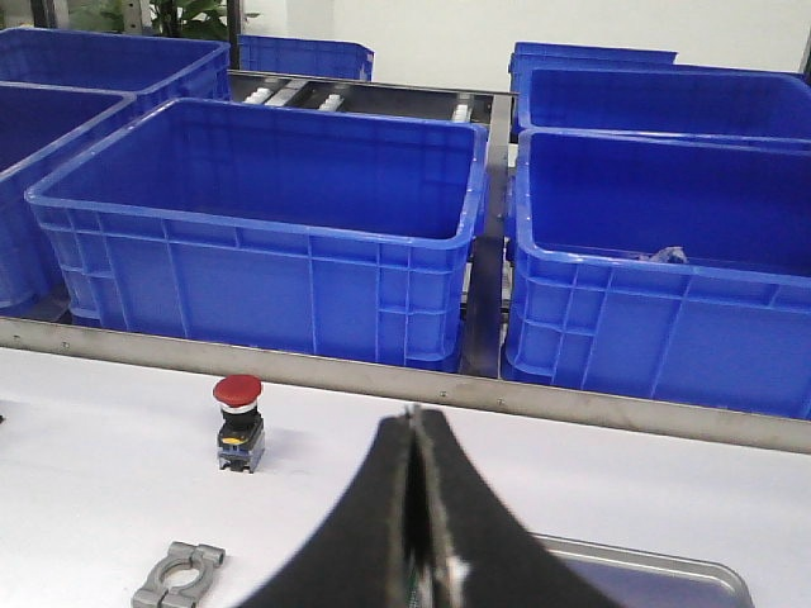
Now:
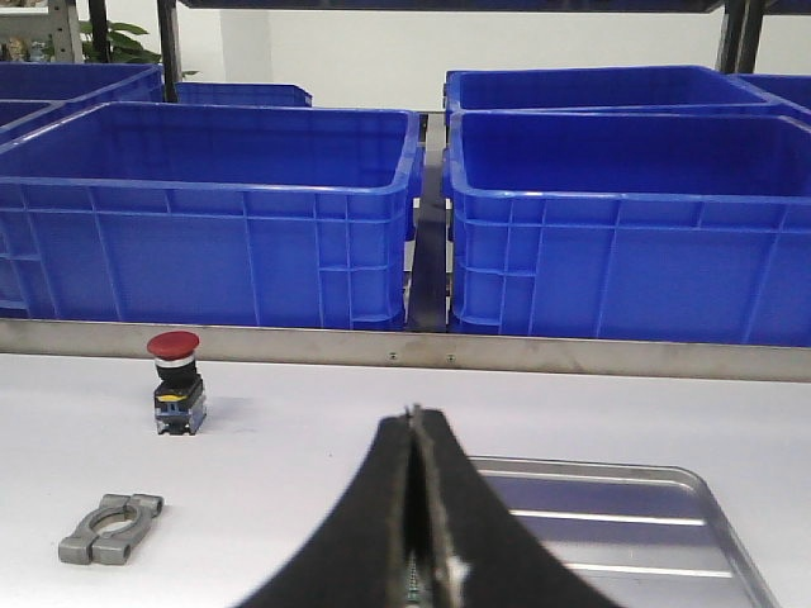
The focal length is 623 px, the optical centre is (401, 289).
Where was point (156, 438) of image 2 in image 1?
[218, 474]
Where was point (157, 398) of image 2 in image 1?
[221, 439]
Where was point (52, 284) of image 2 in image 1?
[124, 299]
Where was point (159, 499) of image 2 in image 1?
[221, 552]
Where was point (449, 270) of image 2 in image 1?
[505, 299]
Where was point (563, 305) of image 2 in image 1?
[619, 364]
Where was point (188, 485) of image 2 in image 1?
[247, 532]
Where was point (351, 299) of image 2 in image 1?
[407, 338]
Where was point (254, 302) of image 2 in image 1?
[312, 331]
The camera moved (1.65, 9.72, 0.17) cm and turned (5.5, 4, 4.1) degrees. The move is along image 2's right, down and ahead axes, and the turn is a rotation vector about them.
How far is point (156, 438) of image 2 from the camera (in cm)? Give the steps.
Same point in image 1: (218, 474)
Lens distortion: small
With the camera's turn undone = (218, 474) rotated by (-5.5, -4, -4.1) degrees = (179, 562)
Parallax in y = 562 - 438 = 124 px
Pixels from centre = 562 - 289 = 273 px
Depth = (focal length × move down - pixels from centre × move ahead) / parallax = (623 × 9.72 - 273 × 0.17) / 124 = (6055.56 - 46.41) / 124 = 6009.15 / 124 = 48.5 cm
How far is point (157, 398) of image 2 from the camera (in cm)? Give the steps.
Same point in image 1: (221, 439)
Lens distortion: small
With the camera's turn undone = (221, 439) rotated by (-5.5, -4, -4.1) degrees = (181, 523)
Parallax in y = 523 - 398 = 125 px
Pixels from centre = 523 - 289 = 234 px
Depth = (focal length × move down - pixels from centre × move ahead) / parallax = (623 × 9.72 - 234 × 0.17) / 125 = (6055.56 - 39.78) / 125 = 6015.78 / 125 = 48.1 cm
